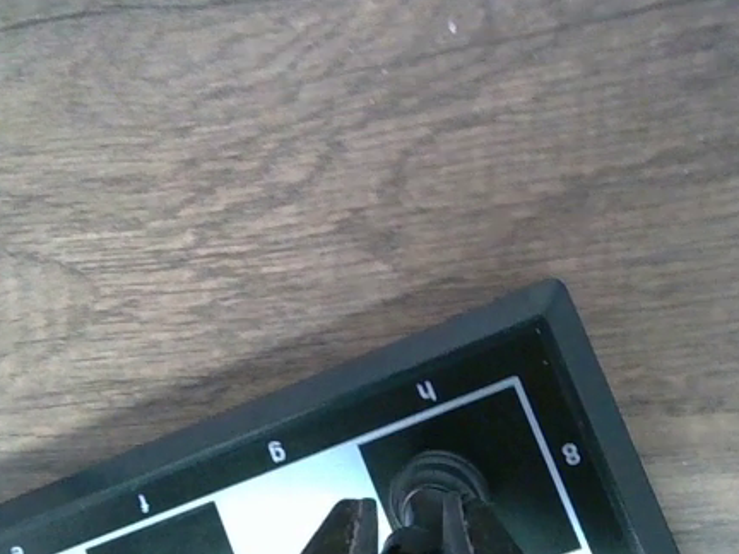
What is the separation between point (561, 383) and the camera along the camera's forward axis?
11.7cm

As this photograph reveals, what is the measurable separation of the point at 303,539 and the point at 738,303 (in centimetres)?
9.6

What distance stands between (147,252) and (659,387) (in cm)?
11.5

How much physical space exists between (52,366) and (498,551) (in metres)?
0.126

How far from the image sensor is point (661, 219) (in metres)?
0.130

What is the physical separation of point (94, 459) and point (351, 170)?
0.296 ft

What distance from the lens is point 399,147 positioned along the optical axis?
143 millimetres

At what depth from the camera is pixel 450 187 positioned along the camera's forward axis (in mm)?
140

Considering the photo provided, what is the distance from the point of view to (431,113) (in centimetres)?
14.2

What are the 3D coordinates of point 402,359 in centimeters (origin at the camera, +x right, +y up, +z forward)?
(0.6, -1.6, 12.4)

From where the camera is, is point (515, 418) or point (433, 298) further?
point (433, 298)

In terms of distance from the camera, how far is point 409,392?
0.404 feet

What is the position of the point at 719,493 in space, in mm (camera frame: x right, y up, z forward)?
(68, -42, 125)

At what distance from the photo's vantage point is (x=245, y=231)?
15.1 centimetres

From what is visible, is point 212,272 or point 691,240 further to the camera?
point 212,272

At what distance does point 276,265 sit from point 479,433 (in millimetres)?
58

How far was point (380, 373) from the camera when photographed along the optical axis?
0.125 m

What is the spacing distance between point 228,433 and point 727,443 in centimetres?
9.8

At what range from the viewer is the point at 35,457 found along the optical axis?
0.529 ft

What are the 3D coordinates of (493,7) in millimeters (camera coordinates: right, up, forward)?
(26, 56, 140)
